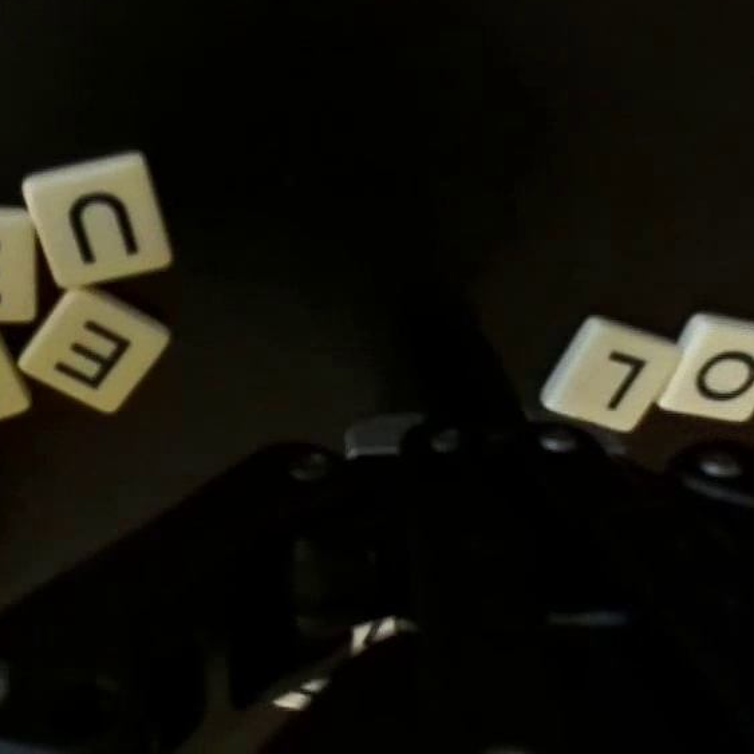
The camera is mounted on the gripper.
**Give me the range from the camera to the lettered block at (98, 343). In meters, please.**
About 0.162 meters.

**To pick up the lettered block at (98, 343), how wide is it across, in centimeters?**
The lettered block at (98, 343): about 1.9 centimeters.

